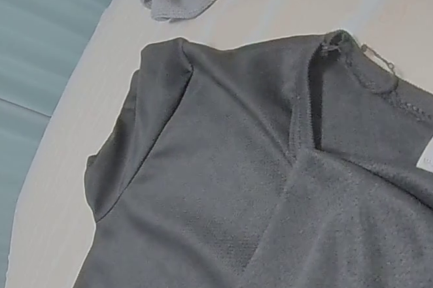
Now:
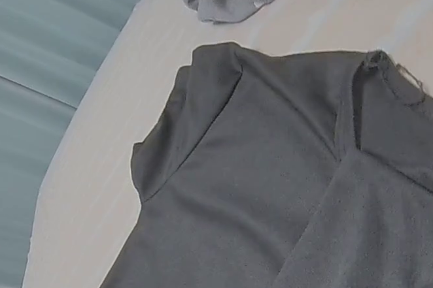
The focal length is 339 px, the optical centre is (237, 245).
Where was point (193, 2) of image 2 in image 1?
[149, 1]
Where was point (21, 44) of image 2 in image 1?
out of view
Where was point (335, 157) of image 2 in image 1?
[291, 165]
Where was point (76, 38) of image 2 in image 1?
[47, 49]
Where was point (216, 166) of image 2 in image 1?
[165, 180]
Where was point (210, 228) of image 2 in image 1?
[160, 252]
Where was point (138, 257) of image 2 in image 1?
[94, 282]
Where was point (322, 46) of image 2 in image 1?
[277, 34]
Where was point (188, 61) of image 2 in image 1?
[138, 63]
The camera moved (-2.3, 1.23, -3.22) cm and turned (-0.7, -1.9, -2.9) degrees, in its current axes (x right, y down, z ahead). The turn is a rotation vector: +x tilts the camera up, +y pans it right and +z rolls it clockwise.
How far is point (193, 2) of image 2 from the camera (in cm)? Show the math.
Same point in image 1: (149, 1)
Lens distortion: too large to triangulate
Estimated depth ≈ 40.3 cm
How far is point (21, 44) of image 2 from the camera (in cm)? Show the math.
Same point in image 1: out of view, so can't triangulate
Estimated depth ≈ 121.0 cm
